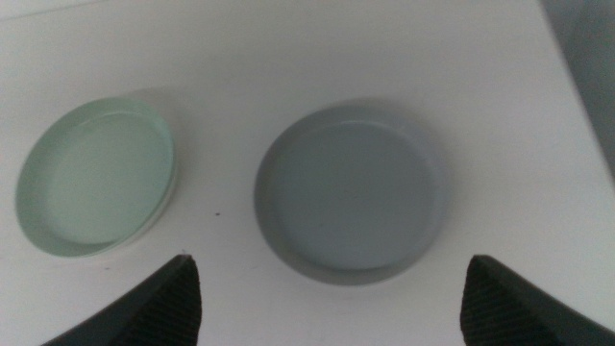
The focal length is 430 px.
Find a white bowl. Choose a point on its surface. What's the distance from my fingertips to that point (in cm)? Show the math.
Where the fingertips would meet: at (331, 287), depth ≈ 11.9 cm
White bowl: at (160, 202), depth ≈ 44.7 cm
Forward = object depth - fingertip depth = 44.7 - 11.9 = 32.8 cm
Right of the fingertips ≈ -15.7 cm
Down from the fingertips ≈ -0.1 cm
Total distance = sqrt(forward^2 + right^2 + down^2) = sqrt(32.8^2 + (-15.7)^2 + (-0.1)^2) = 36.4 cm
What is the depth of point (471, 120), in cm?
43.6
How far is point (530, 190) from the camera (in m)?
0.398
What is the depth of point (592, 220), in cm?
38.2
